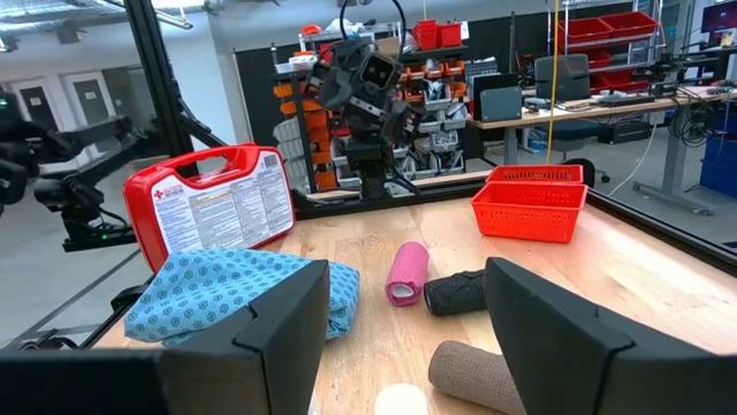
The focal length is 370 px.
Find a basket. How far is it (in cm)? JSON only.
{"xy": [525, 211], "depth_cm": 52.2}
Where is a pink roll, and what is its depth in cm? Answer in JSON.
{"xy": [408, 274], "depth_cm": 43.0}
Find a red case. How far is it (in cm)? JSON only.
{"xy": [162, 194], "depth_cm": 50.7}
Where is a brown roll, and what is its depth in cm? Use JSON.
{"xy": [469, 374], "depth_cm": 28.5}
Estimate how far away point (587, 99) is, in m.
2.800
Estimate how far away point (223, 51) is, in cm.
421.5
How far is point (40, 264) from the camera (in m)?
2.990
